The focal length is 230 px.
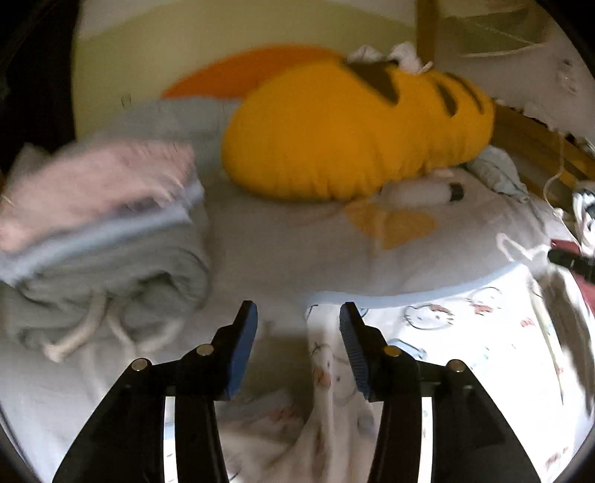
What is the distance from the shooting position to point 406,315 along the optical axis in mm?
170

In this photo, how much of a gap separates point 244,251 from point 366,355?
0.597ft

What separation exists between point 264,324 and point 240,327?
0.290 feet

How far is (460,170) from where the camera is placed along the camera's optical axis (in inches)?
17.93

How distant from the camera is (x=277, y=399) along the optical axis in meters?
0.12

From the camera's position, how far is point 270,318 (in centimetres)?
17.5

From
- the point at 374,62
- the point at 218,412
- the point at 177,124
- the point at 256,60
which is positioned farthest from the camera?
the point at 256,60

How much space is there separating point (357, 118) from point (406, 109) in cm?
9.7

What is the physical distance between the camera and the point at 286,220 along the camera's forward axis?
10.75 inches

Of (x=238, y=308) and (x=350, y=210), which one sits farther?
(x=350, y=210)

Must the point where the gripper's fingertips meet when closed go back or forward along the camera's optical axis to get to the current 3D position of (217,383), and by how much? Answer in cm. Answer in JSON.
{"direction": "back", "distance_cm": 7.2}

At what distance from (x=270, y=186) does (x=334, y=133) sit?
99 mm

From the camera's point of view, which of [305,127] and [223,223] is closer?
[305,127]

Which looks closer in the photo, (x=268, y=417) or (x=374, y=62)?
(x=268, y=417)

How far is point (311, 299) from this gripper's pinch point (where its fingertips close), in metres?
0.06

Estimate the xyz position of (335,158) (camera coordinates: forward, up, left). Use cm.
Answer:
(24.5, 10.3, -4.6)

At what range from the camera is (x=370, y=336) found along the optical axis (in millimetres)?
85

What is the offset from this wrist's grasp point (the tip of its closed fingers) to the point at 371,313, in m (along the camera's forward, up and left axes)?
(0.043, -0.019, -0.062)

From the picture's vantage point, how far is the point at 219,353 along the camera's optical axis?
7.1 cm

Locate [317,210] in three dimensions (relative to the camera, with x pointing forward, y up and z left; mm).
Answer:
(289, 48, -27)

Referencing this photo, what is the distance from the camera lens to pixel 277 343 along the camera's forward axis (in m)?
0.16

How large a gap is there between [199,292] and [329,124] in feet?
0.72

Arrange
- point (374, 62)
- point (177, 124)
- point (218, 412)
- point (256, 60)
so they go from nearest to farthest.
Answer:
point (218, 412)
point (374, 62)
point (177, 124)
point (256, 60)

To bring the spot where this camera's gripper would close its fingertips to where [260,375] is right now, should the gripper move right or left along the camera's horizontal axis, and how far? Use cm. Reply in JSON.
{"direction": "left", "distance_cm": 2.5}

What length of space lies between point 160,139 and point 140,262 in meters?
0.39

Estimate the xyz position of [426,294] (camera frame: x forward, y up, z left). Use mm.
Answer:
(185, -44, -122)

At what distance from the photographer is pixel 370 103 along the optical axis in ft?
0.77
